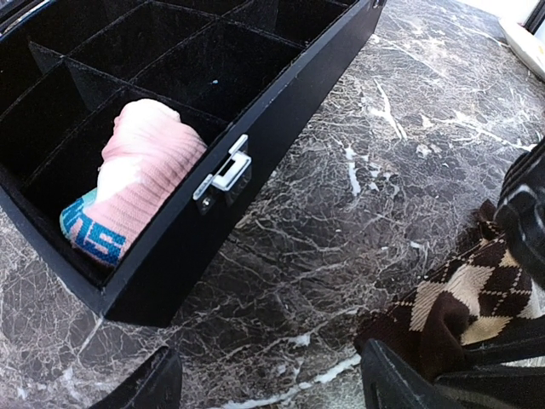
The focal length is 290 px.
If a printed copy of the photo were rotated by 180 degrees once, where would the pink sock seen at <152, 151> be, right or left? right
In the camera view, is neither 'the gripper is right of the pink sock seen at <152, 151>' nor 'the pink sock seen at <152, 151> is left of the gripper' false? yes
